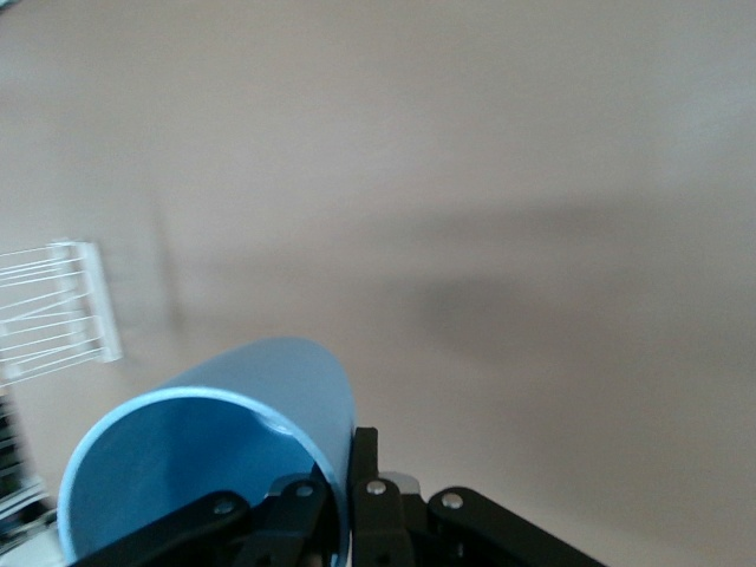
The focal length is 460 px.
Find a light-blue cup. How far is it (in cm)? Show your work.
Location: (264, 412)
Opposite edges: (76, 448), (348, 452)
Apparent span = √((348 − 76)² + (452 − 448)²) = 272 px
Real span ≈ 7.9 cm
Depth = focal length × real span / apparent span = 460 × 7.9 / 272 = 13.4 cm
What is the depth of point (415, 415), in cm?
48.7
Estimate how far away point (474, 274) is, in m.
0.41
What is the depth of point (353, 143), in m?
0.45
